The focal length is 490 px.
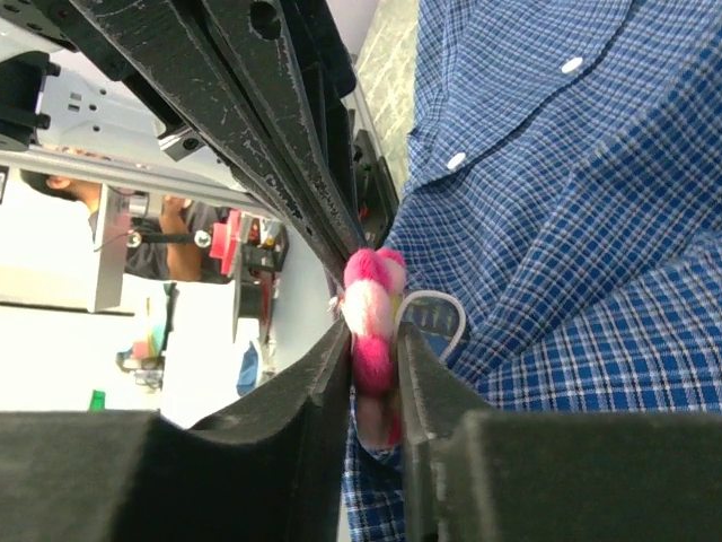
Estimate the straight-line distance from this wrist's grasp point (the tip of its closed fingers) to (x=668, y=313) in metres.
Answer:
0.105

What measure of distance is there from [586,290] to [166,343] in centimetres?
332.0

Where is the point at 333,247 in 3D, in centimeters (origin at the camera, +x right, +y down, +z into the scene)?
(-0.8, -0.7, 15.1)

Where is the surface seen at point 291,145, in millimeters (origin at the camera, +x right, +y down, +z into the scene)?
(-19, -36, 139)

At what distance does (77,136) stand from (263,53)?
1.318 feet

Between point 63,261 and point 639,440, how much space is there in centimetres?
359.9

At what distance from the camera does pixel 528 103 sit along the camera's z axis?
12.11 inches

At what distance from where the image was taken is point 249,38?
0.130 m

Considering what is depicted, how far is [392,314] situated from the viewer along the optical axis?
0.447 feet

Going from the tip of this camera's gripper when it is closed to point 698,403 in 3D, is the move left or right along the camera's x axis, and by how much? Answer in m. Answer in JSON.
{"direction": "right", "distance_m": 0.100}

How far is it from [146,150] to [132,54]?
0.394 meters

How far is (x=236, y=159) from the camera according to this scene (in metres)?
0.141

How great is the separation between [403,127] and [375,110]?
0.365 feet

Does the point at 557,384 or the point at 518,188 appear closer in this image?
the point at 557,384

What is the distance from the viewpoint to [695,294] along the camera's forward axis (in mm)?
165

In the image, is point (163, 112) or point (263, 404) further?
point (163, 112)

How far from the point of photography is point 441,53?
1.386 feet

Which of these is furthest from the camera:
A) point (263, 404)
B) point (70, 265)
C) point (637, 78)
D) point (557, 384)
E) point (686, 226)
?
point (70, 265)

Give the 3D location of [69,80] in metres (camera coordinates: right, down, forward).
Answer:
(-0.256, -0.168, 0.445)

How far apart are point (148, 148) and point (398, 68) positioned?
0.308 m

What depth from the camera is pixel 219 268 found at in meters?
1.662

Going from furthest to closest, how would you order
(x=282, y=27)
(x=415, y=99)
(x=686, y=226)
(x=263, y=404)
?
(x=415, y=99), (x=686, y=226), (x=282, y=27), (x=263, y=404)

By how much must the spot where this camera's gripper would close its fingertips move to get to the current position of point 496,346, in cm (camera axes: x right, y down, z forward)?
(5.3, 1.4, 5.5)

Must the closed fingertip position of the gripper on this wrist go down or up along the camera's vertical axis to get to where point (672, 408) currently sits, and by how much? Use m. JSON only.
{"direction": "down", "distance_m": 0.025}

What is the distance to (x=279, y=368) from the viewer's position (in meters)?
0.935

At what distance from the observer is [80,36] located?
14.2 cm

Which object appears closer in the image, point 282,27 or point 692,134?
point 282,27
